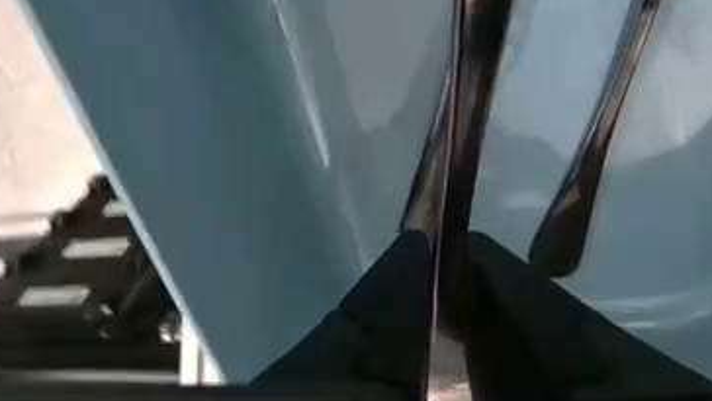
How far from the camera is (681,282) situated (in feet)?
0.758

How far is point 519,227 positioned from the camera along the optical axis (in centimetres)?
22.8

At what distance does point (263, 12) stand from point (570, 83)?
0.321ft

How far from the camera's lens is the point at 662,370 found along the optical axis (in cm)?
6.1

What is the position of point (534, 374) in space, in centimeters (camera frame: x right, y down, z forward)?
(2.0, 1.9, 7.1)

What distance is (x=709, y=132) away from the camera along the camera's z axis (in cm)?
19.5

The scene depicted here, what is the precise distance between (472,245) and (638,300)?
16.7 centimetres

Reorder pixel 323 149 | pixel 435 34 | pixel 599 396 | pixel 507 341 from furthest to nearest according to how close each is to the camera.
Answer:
pixel 323 149
pixel 435 34
pixel 507 341
pixel 599 396

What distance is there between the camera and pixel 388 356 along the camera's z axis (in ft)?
0.213

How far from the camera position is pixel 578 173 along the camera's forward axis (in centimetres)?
21.1

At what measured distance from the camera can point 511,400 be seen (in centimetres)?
8.0

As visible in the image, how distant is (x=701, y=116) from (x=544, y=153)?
5.0 cm

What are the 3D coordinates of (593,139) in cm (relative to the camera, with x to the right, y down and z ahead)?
(7.8, -2.0, 20.3)

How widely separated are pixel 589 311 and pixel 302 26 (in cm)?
14.9

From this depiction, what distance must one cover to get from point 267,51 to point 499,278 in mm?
132

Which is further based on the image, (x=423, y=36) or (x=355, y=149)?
(x=355, y=149)

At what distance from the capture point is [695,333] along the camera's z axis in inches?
9.03

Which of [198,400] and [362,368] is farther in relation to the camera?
[362,368]

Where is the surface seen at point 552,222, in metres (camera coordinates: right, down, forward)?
(0.070, 0.007, 0.223)

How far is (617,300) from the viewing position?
9.50 inches

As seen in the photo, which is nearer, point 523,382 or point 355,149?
point 523,382

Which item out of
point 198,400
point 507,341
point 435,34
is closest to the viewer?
point 198,400

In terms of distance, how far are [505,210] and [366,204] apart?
1.95 inches
